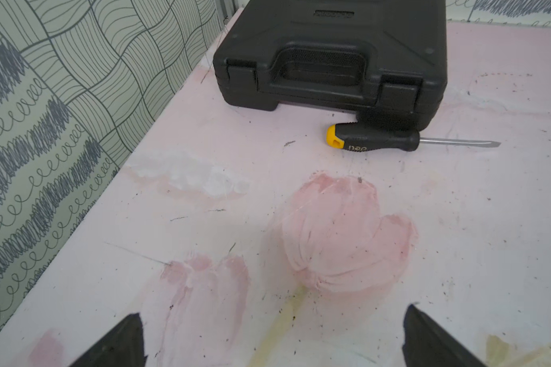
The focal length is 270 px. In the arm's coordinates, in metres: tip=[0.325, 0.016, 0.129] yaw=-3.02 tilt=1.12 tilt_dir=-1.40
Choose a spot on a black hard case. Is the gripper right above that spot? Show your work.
Black hard case: pixel (332, 48)
Where the gripper would land: (292, 361)
Error right in the picture ≈ 0.054 m
Error up in the picture ≈ 0.242 m
Picture right, in the arm's axes = (cos(yaw), sin(yaw)) = (cos(-3.02), sin(-3.02)) = (-0.993, -0.121)
Picture up, in the arm's axes = (-sin(yaw), cos(yaw)) = (0.121, -0.993)
Move = error right × picture right + error up × picture up = 0.054 × (-0.993, -0.121) + 0.242 × (0.121, -0.993) = (-0.024, -0.247) m
Target = tip + move = (0.325, 0.016) + (-0.024, -0.247) = (0.301, -0.231) m
Length of the move = √((-0.024)² + (-0.247)²) = 0.248 m
Lined up (within 0.02 m)? 0.248 ≥ 0.02, so no
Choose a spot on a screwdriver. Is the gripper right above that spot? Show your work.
Screwdriver: pixel (375, 141)
Where the gripper would land: (292, 361)
Error right in the picture ≈ 0.089 m
Error up in the picture ≈ 0.165 m
Picture right, in the arm's axes = (cos(yaw), sin(yaw)) = (cos(-3.02), sin(-3.02)) = (-0.993, -0.121)
Picture up, in the arm's axes = (-sin(yaw), cos(yaw)) = (0.121, -0.993)
Move = error right × picture right + error up × picture up = 0.089 × (-0.993, -0.121) + 0.165 × (0.121, -0.993) = (-0.068, -0.175) m
Target = tip + move = (0.325, 0.016) + (-0.068, -0.175) = (0.257, -0.159) m
Length of the move = √((-0.068)² + (-0.175)²) = 0.188 m
Lined up (within 0.02 m)? 0.188 ≥ 0.02, so no
